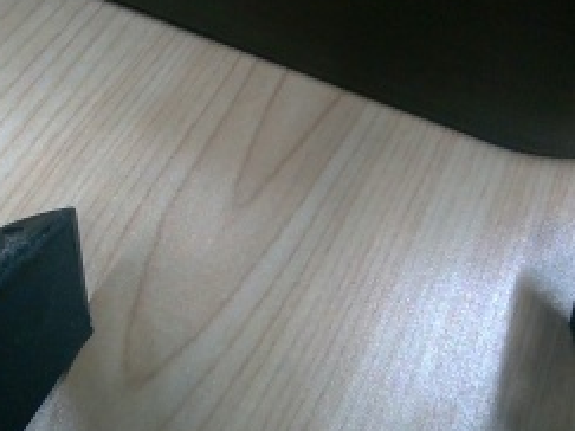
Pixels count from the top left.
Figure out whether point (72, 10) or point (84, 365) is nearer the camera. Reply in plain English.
Between point (84, 365) and point (72, 10), the one that comes first in depth is point (84, 365).
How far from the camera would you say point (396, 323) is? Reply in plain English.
The range from the camera to point (396, 323) is 9.6cm.
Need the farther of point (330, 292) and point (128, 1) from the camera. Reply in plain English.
In this photo, of point (330, 292) and point (128, 1), the more distant one is point (128, 1).
